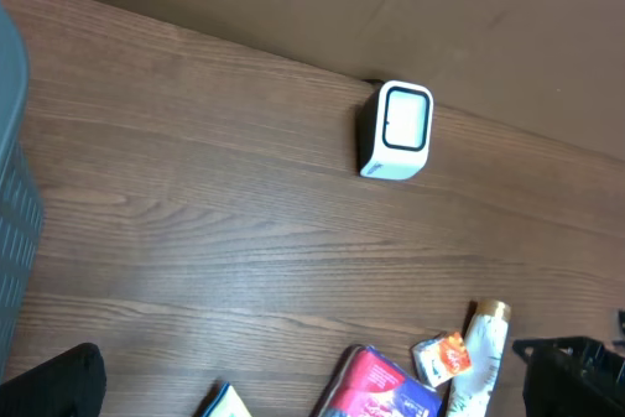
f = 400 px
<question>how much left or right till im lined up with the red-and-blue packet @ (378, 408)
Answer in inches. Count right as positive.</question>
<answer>3.3</answer>
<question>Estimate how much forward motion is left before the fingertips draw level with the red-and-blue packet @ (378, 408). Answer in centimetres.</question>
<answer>26.1</answer>
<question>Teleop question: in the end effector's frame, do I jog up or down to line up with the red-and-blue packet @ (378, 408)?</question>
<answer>down</answer>
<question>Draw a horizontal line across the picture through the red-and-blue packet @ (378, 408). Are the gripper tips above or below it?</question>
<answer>above</answer>
